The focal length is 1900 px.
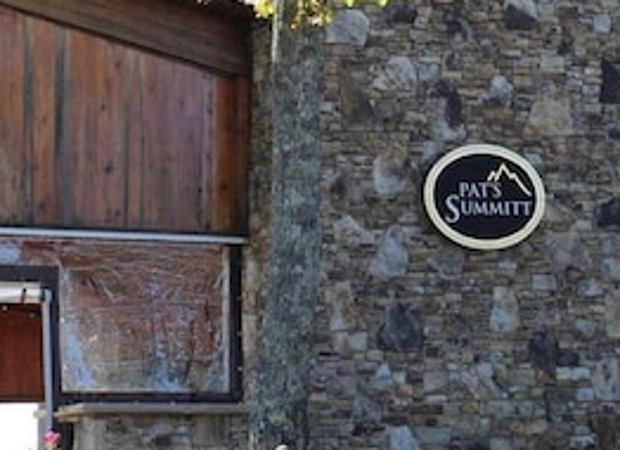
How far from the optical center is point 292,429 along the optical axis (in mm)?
12367

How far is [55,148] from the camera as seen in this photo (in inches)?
579

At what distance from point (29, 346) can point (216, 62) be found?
586 cm

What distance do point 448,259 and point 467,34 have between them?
1811 millimetres

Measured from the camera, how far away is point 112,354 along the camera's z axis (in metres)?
14.8

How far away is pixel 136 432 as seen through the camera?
14168 mm

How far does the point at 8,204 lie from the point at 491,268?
3804 mm

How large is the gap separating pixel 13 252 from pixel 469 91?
3.80m

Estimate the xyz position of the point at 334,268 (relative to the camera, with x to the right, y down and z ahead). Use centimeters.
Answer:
(19, 34, 1466)

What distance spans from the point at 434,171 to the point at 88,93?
2771mm

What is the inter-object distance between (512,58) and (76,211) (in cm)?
369

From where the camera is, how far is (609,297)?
50.6 feet

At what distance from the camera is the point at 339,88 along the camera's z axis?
14.8 m

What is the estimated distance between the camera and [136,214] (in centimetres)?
1496

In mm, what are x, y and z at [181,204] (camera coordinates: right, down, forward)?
(-1023, -160, 15108)

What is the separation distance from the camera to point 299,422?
40.7ft

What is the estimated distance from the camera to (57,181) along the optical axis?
14681mm

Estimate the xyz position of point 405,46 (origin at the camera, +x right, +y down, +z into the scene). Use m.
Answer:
(0.76, -1.41, 14.98)
